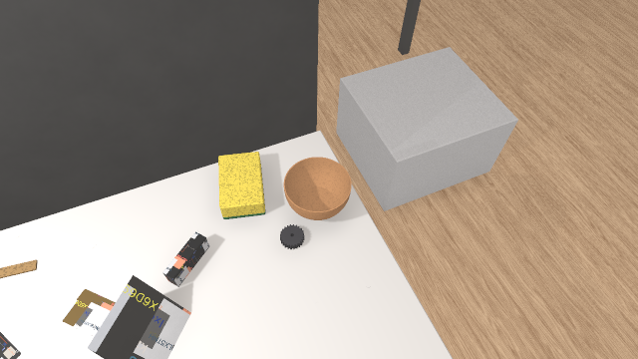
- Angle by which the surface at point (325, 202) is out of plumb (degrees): 90
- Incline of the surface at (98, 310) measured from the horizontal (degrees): 0
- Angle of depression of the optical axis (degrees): 54
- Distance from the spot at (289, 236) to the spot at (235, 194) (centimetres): 12
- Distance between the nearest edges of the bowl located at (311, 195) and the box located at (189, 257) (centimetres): 14
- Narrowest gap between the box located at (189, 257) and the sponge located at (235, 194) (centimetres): 5
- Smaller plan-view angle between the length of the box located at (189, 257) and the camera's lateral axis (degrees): 62
